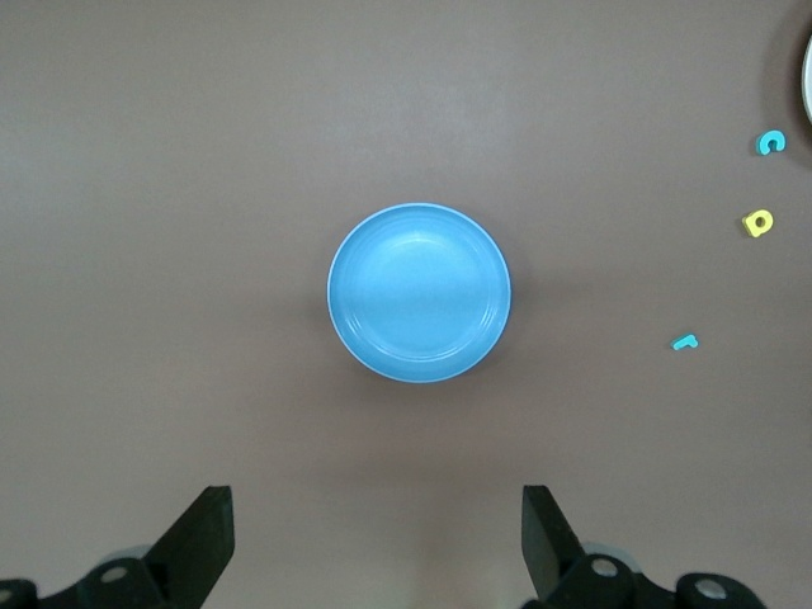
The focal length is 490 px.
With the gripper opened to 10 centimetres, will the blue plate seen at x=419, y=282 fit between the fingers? no
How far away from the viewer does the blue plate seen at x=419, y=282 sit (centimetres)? 54.4 centimetres
